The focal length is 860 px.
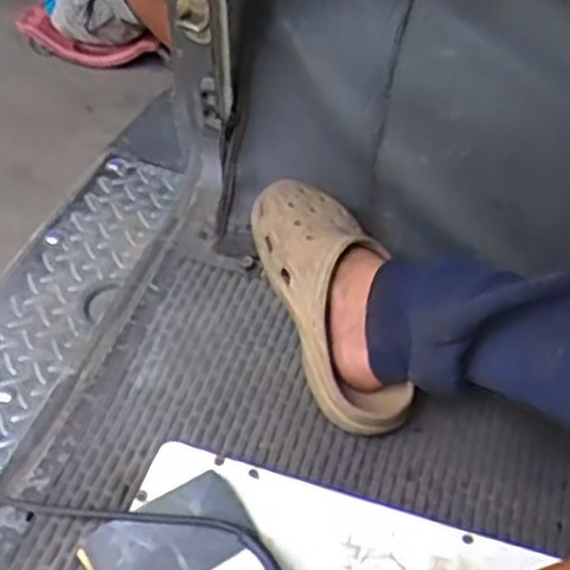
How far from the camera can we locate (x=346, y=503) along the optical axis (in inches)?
26.59

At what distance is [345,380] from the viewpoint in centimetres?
72.9

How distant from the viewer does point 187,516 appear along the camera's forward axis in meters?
0.655

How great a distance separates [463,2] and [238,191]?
28.8 centimetres

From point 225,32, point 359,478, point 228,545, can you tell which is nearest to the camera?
point 228,545

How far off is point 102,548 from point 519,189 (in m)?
0.470

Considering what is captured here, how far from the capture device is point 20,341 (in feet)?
3.159

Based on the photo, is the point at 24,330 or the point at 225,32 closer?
the point at 225,32

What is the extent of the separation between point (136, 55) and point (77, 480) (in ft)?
7.076

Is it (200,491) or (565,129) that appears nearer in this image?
(200,491)

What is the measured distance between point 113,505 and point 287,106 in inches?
16.10

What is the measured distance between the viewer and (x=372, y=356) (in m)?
0.710

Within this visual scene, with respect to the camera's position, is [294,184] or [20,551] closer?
[20,551]

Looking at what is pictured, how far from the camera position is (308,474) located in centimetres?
70.1

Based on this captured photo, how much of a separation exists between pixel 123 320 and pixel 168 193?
1.065 feet

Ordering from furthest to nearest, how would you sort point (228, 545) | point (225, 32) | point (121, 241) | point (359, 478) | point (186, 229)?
point (121, 241)
point (186, 229)
point (225, 32)
point (359, 478)
point (228, 545)

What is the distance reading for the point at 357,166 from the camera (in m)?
0.834

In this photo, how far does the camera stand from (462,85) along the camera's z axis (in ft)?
2.482

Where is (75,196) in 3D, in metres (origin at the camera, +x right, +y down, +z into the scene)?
(-0.272, -0.115, 1.134)

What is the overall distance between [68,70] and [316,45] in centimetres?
210.9

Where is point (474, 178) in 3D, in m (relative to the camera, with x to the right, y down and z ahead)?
(0.176, -0.099, 0.793)

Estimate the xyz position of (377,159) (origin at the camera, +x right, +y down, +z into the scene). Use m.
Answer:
(0.089, -0.120, 0.823)

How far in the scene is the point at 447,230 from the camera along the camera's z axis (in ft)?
2.737
